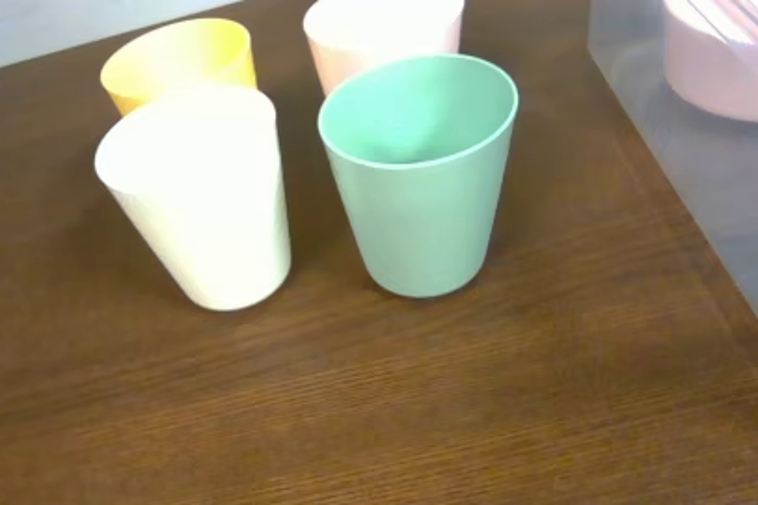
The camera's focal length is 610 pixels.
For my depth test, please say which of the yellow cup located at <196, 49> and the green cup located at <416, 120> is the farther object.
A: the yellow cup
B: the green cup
A
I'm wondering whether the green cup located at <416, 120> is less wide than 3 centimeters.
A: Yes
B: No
B
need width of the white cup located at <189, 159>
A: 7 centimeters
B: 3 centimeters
A
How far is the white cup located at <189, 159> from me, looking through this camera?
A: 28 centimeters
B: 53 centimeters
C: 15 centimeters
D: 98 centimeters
A
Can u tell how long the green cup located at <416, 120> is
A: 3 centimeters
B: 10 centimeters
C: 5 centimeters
B
